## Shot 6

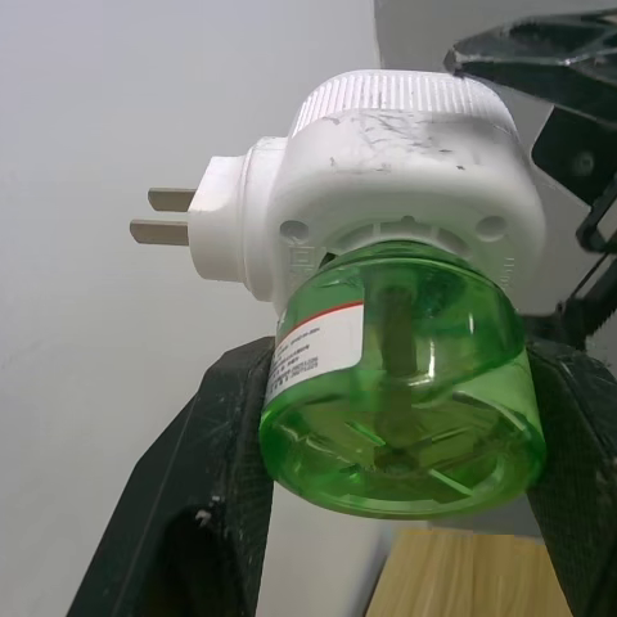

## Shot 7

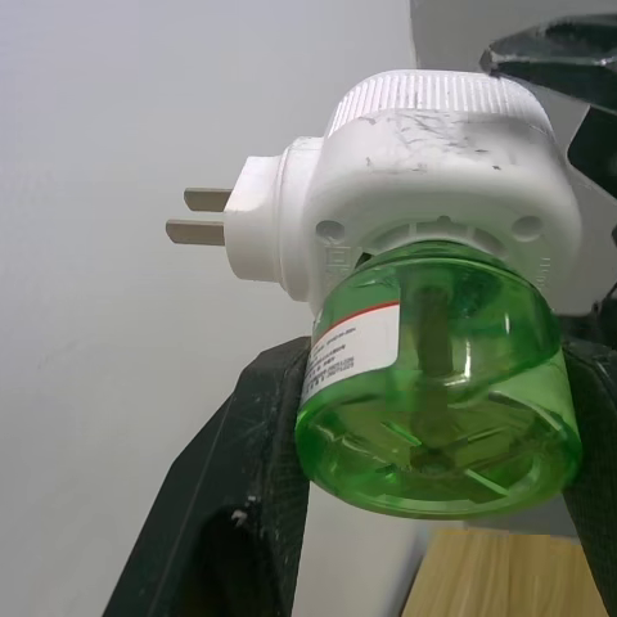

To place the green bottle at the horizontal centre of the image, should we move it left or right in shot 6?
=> left
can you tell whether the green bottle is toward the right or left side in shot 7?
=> right
